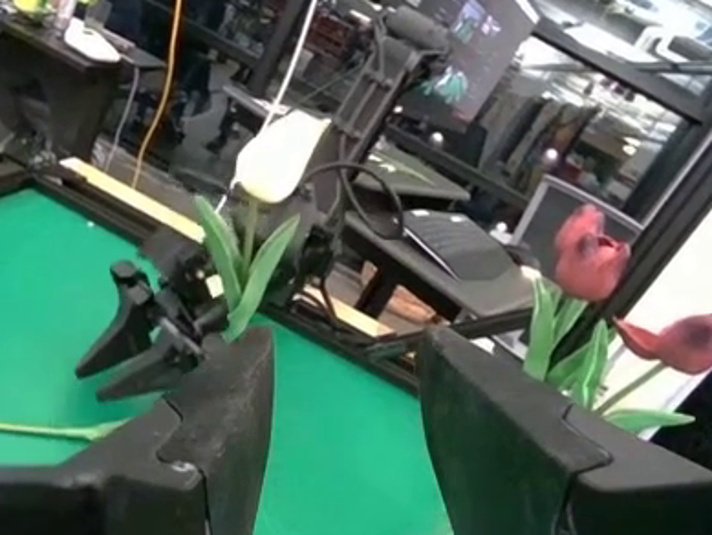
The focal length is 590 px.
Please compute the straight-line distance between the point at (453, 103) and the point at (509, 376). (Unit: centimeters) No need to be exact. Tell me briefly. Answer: The real-world distance between the point at (453, 103) and the point at (509, 376) is approximately 148cm.
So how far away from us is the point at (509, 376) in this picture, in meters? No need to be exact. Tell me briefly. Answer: The depth of the point at (509, 376) is 0.09m.
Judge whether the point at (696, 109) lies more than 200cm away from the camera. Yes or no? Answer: yes
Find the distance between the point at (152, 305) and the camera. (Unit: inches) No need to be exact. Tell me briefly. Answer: The point at (152, 305) is at a depth of 19in.
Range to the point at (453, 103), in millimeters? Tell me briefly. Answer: The point at (453, 103) is at a depth of 1490mm.
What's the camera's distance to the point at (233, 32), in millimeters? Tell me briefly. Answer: From the lens, the point at (233, 32) is about 3401mm away.
